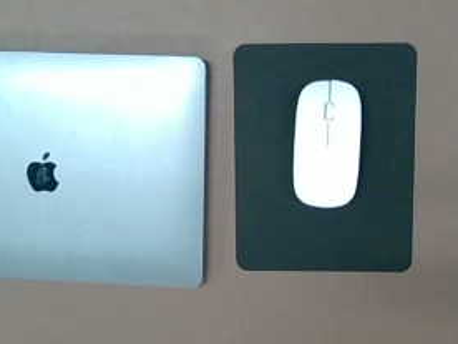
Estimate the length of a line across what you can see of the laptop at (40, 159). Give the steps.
Real span: about 20.9 cm
Edges: (37, 277), (43, 53)
Apparent span = sqrt((43 - 37)^2 + (277 - 53)^2) = 224 px
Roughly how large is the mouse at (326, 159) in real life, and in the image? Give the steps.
Real span: about 11.4 cm
Edges: (324, 208), (330, 80)
Apparent span = sqrt((330 - 324)^2 + (208 - 80)^2) = 128 px
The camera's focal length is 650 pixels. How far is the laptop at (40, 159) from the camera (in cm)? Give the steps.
Depth = focal length * real span / apparent span = 650 * 20.9 / 224 = 60.6 cm
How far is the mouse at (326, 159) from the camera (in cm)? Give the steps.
Depth = focal length * real span / apparent span = 650 * 11.4 / 128 = 57.9 cm
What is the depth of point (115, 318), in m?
0.621
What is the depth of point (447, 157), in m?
0.586
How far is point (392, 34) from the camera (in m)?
0.572
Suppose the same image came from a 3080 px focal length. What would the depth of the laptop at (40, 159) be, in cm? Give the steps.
Depth = focal length * real span / apparent span = 3080 * 20.9 / 224 = 287.4 cm
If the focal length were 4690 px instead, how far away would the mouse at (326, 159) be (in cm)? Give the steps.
Depth = focal length * real span / apparent span = 4690 * 11.4 / 128 = 417.7 cm
